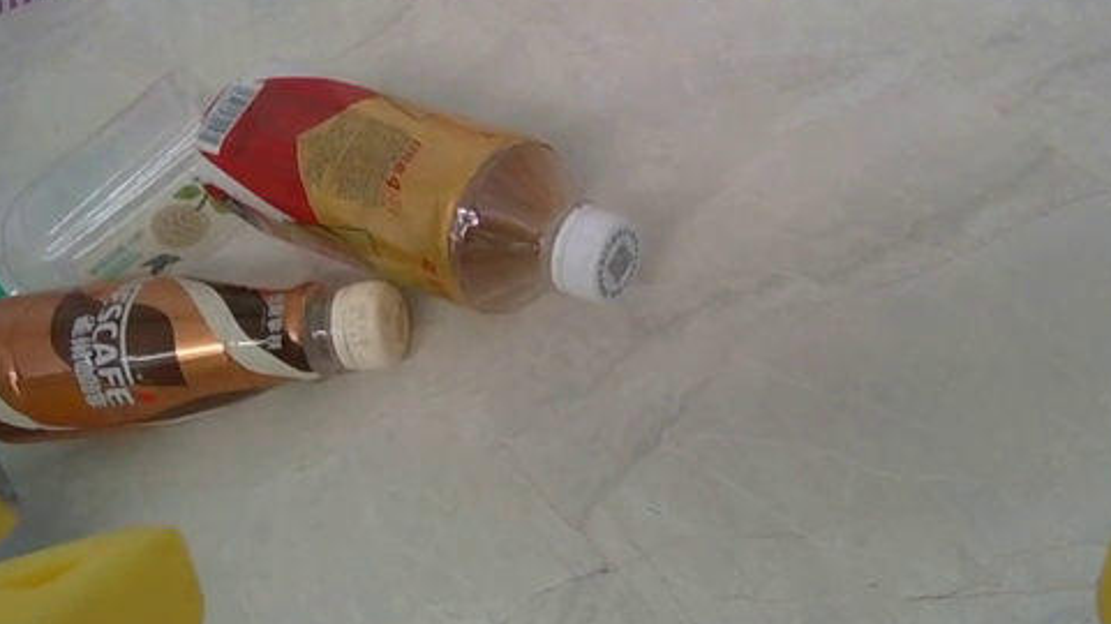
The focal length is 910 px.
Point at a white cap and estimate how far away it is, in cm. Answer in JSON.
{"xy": [592, 260], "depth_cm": 28.8}
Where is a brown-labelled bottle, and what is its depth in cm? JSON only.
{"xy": [58, 364], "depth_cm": 32.2}
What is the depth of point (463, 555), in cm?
29.6
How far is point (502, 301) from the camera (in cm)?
31.7
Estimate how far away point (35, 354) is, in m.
0.32
